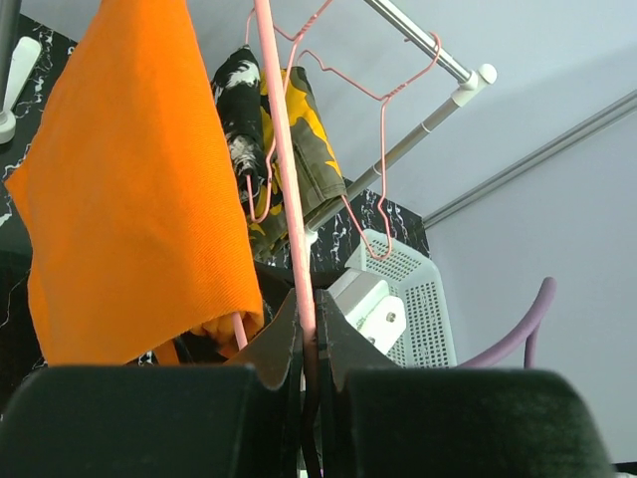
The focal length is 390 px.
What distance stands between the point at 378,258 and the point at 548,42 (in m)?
0.552

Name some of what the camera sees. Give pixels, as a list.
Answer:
- pink hanger [282,169]

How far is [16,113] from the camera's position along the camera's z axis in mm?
590

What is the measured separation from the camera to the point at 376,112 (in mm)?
891

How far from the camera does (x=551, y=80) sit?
2.739ft

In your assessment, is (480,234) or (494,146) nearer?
(494,146)

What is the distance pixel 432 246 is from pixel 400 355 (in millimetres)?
1197

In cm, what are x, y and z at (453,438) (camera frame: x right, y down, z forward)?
(1.1, 1.7, 3.3)

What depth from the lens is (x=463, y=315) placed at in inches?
42.17

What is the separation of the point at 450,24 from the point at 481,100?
0.214 meters

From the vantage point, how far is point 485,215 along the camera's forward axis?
3.646 feet

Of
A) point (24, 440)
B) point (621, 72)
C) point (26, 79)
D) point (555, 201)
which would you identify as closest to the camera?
point (24, 440)

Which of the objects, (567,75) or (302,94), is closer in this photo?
(302,94)

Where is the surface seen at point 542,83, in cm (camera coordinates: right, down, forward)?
(48.9, -35.0, 84.1)

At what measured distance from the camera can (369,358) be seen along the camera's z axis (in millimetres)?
78

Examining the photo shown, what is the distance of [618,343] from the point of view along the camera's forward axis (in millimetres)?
780

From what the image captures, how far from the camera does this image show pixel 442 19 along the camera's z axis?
2.331ft

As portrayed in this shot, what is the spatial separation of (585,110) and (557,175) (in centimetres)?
16.1
